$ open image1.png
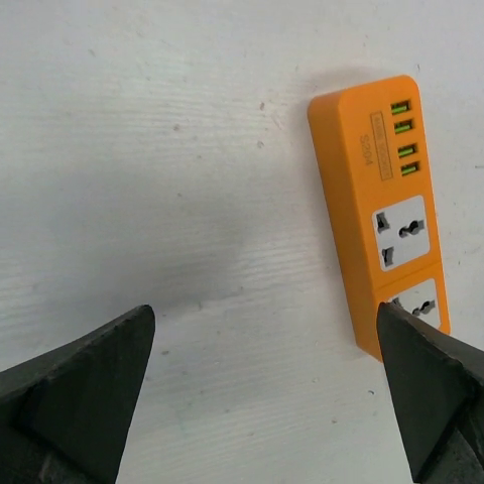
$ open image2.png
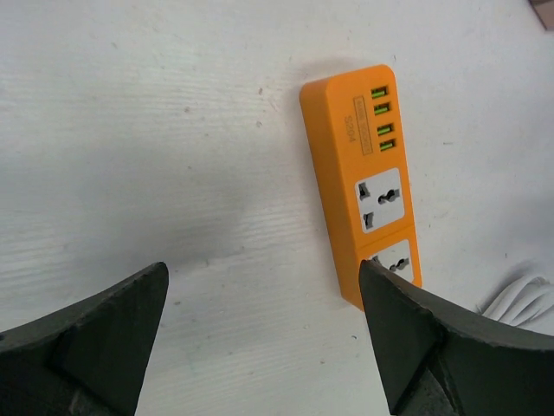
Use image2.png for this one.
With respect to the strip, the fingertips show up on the left side of the frame.
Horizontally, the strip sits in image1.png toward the right.
